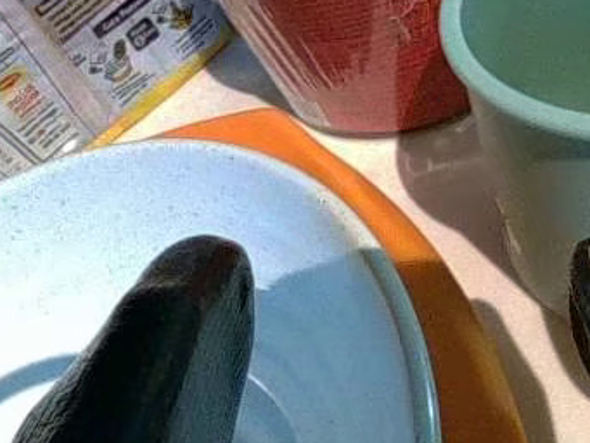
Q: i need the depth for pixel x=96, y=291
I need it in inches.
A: Approx. 7.4 inches.
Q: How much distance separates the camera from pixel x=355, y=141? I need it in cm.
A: Approx. 25.1 centimetres.
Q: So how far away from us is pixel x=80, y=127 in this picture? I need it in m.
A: Approx. 0.292 metres.
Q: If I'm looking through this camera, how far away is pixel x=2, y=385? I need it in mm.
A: Approx. 192 millimetres.
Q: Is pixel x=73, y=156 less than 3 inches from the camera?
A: No.
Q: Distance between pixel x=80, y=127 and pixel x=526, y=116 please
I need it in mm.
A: Approx. 216 millimetres.
